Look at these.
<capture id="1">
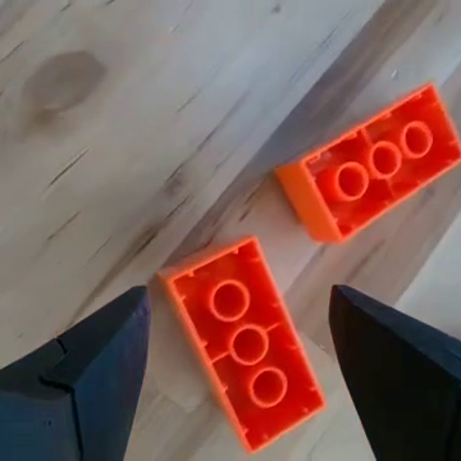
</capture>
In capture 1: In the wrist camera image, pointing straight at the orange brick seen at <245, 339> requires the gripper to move down.
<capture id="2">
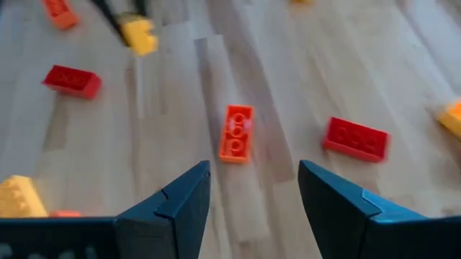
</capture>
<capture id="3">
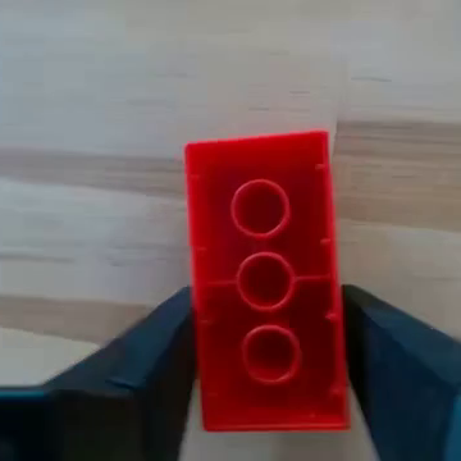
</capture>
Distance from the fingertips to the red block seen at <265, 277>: twenty-two millimetres.
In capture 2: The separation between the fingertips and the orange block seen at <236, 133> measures one hundred sixty-three millimetres.
